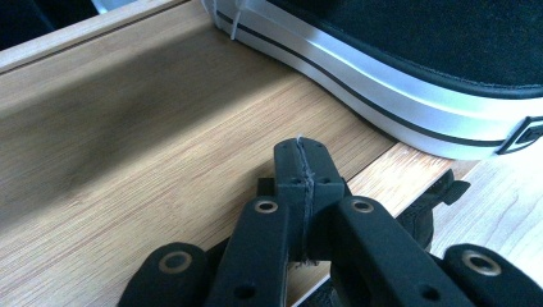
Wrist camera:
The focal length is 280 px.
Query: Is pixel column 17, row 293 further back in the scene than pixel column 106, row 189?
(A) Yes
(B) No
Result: (B) No
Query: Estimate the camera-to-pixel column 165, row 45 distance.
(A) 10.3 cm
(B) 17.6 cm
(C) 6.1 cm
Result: (B) 17.6 cm
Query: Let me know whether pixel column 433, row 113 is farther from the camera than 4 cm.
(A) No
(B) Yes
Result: (B) Yes
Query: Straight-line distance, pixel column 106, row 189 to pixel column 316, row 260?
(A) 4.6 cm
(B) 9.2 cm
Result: (B) 9.2 cm
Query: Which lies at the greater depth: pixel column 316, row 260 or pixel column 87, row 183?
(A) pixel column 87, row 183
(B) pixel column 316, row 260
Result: (A) pixel column 87, row 183
